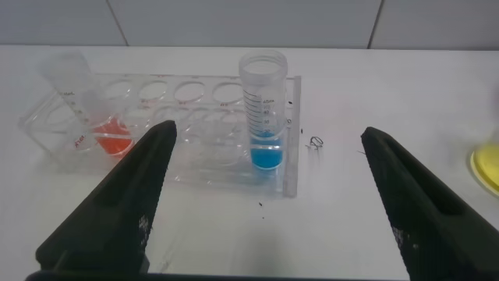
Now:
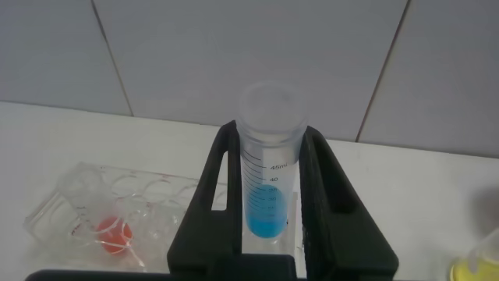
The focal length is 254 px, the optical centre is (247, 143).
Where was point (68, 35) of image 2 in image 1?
out of view
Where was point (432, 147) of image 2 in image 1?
[453, 47]
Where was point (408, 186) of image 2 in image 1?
[424, 85]
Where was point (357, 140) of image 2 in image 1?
[369, 46]
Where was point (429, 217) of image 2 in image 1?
[446, 111]
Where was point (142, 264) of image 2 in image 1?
hidden
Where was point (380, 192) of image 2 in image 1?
[393, 92]
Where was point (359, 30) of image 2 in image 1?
out of view
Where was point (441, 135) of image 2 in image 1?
[465, 29]
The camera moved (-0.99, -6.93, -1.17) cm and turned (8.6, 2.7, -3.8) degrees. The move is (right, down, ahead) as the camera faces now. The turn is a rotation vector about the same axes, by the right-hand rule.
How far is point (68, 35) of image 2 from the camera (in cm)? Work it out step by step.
Same point in image 1: out of view, so can't triangulate
Estimated depth ≈ 38.1 cm
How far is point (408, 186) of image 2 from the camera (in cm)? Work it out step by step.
Same point in image 1: (424, 85)
Lens distortion: small
Without the rotation = (424, 85) rotated by (-8.6, -2.7, 3.8) degrees = (406, 136)
Disparity in y = 136 − 186 = -50 px
Pixels from centre = 136 − 143 = -7 px
Depth = (focal length × move down − pixels from centre × move ahead) ÷ disparity = (254 × (-6.93) − (-7) × (-1.17)) ÷ (-50) = (-1760.22 − 8.19) ÷ (-50) = -1768.41 ÷ (-50) = 35.4 cm
